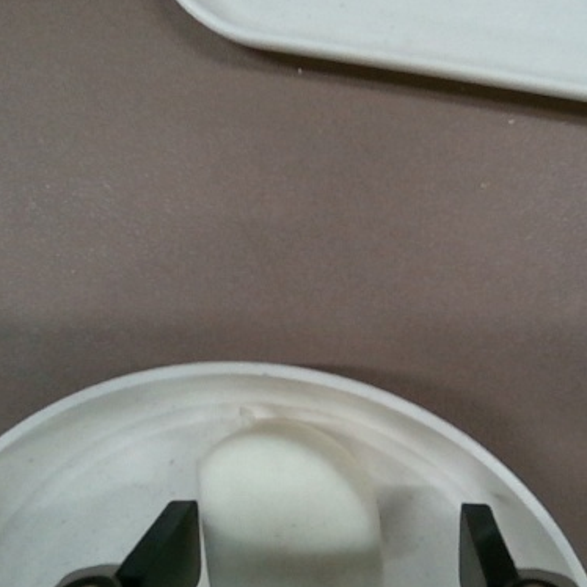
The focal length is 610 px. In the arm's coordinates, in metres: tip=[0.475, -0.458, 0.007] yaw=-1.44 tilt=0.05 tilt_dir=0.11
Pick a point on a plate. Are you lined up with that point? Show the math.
Plate: pixel (79, 449)
Spot straight below the gripper: (327, 552)
Error right in the image ≈ -0.068 m
Error up in the image ≈ 0.029 m
Image right, in the arm's axes = (cos(yaw), sin(yaw)) = (cos(-1.44), sin(-1.44)) = (0.130, -0.991)
Image up, in the arm's axes = (-sin(yaw), cos(yaw)) = (0.991, 0.130)
Move = error right × image right + error up × image up = -0.068 × (0.130, -0.991) + 0.029 × (0.991, 0.130) = (0.020, 0.071) m
Goal = tip + move = (0.475, -0.458) + (0.020, 0.071) = (0.495, -0.387) m
Length of the move = √(0.020² + 0.071²) = 0.074 m
Lined up (within 0.02 m)? 0.074 ≥ 0.02, so no
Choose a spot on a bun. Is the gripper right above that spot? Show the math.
Bun: pixel (289, 543)
Spot straight below the gripper: (327, 552)
Error right in the image ≈ -0.006 m
Error up in the image ≈ 0.014 m
Image right, in the arm's axes = (cos(yaw), sin(yaw)) = (cos(-1.44), sin(-1.44)) = (0.130, -0.991)
Image up, in the arm's axes = (-sin(yaw), cos(yaw)) = (0.991, 0.130)
Move = error right × image right + error up × image up = -0.006 × (0.130, -0.991) + 0.014 × (0.991, 0.130) = (0.013, 0.008) m
Goal = tip + move = (0.475, -0.458) + (0.013, 0.008) = (0.488, -0.450) m
Length of the move = √(0.013² + 0.008²) = 0.015 m
Lined up (within 0.02 m)? 0.015 < 0.02, so yes
